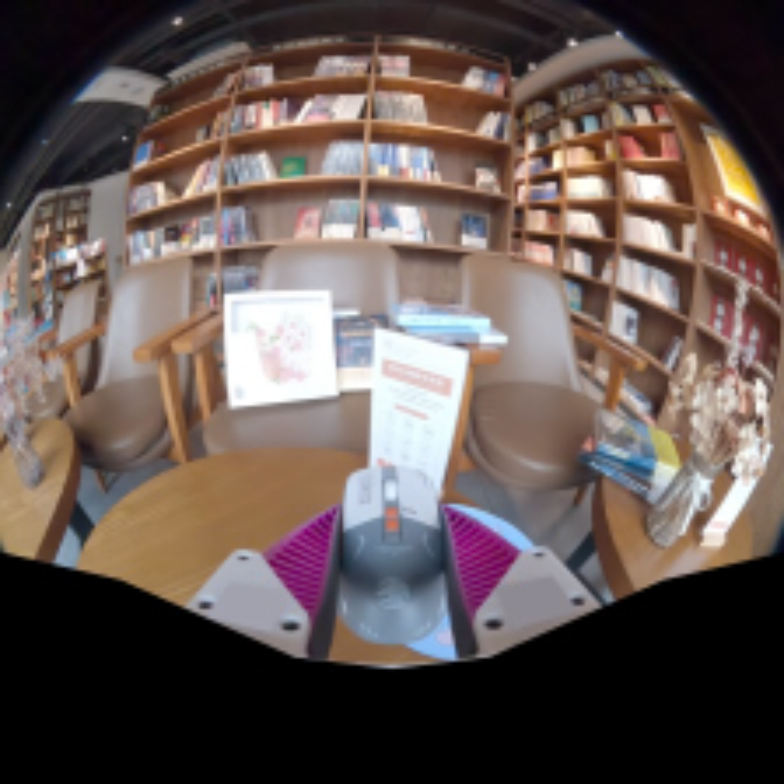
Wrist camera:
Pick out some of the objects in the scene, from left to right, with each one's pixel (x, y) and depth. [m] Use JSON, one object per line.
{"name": "white framed picture", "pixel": [278, 348], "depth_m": 0.738}
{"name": "book", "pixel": [292, 166], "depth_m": 1.433}
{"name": "book", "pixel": [309, 218], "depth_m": 1.647}
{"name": "brown leather chair", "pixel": [355, 274], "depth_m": 0.877}
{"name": "book", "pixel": [355, 337], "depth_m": 0.843}
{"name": "white menu sign", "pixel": [418, 383], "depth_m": 0.314}
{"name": "book", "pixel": [418, 313], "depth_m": 0.667}
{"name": "book", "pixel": [442, 334], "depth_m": 0.638}
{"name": "book", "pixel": [474, 225], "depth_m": 1.657}
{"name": "book", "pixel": [484, 173], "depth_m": 1.451}
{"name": "brown leather chair", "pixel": [530, 418], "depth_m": 0.773}
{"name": "book", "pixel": [572, 288], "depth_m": 2.444}
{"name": "book", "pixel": [638, 446], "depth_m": 0.422}

